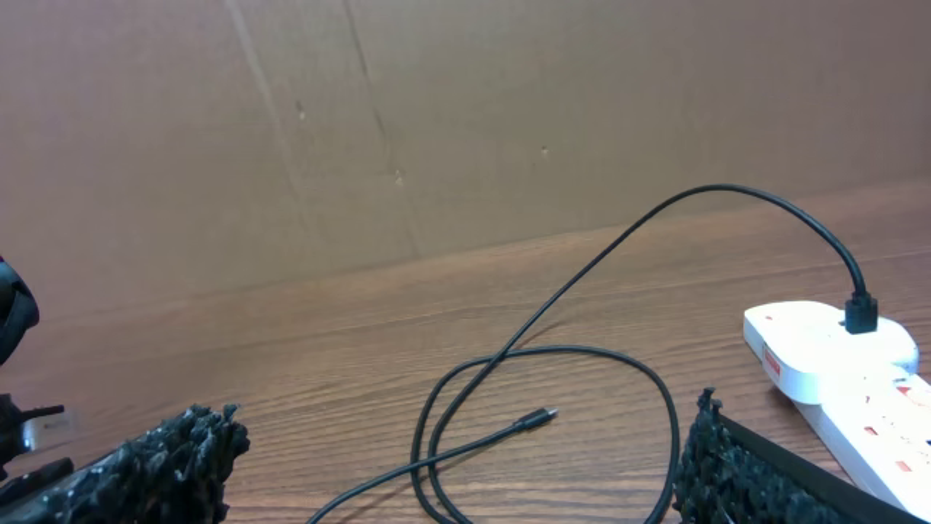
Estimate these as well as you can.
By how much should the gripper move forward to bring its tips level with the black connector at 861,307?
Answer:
approximately 0.154 m
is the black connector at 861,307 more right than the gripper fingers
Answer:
yes
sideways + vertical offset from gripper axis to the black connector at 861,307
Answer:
right 0.221 m, then down 0.060 m
